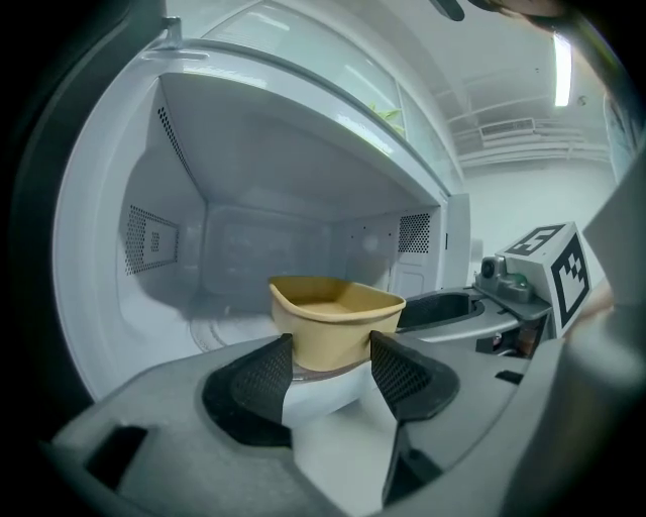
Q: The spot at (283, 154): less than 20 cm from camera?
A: Yes
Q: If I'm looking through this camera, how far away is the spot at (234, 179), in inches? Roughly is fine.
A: Its depth is about 6 in.
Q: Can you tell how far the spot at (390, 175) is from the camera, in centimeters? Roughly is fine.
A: It's about 13 cm away.
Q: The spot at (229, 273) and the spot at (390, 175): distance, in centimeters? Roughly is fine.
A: 30 cm or so.
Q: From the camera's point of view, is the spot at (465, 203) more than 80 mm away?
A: Yes
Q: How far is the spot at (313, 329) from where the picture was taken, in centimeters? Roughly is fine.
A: Somewhere near 10 cm.
